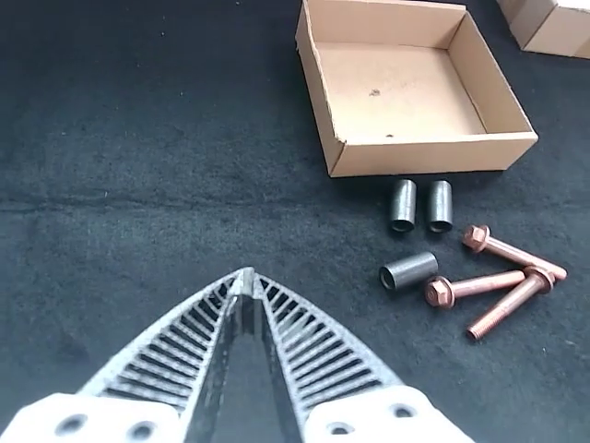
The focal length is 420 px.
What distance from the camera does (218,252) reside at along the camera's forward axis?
0.251m

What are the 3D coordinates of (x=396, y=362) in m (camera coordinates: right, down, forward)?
(0.064, 0.086, 0.245)

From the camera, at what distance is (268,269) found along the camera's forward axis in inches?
9.93

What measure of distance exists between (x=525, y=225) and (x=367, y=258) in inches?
5.26

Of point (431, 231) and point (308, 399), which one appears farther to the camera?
point (431, 231)

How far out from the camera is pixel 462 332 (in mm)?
262

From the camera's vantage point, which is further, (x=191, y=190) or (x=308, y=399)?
(x=191, y=190)

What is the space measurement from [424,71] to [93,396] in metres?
0.358

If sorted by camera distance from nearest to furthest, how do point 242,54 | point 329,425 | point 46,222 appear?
point 329,425, point 46,222, point 242,54

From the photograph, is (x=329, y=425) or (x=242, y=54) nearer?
(x=329, y=425)

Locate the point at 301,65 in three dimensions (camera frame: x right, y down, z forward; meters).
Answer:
(0.012, -0.124, 0.353)

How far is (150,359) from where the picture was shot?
0.090 m

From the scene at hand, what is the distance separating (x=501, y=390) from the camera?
249 millimetres

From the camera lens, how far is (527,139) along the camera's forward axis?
299 millimetres

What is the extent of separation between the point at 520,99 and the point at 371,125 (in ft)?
0.543

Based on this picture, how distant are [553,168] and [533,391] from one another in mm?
190

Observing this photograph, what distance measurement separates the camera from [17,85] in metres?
0.284

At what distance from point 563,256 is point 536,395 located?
11.0 cm

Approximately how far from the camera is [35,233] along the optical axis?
23.6 cm

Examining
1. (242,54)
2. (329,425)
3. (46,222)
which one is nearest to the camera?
(329,425)

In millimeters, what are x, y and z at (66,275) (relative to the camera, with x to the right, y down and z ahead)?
(-120, 33, 228)

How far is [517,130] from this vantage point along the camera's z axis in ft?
1.015

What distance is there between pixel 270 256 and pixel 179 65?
169mm
